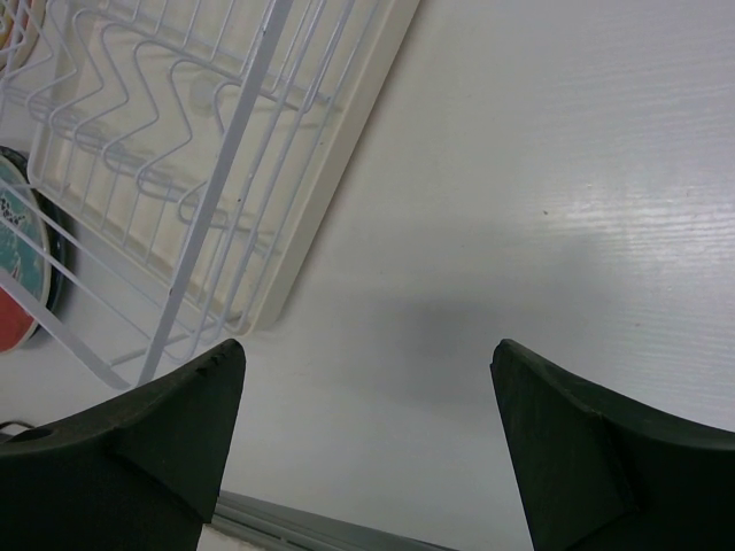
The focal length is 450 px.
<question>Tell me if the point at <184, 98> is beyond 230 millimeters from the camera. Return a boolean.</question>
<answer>true</answer>
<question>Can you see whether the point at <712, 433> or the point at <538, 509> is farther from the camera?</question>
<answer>the point at <538, 509></answer>
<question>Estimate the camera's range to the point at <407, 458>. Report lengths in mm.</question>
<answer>318 millimeters</answer>
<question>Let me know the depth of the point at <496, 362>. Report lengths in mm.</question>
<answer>144 millimeters</answer>
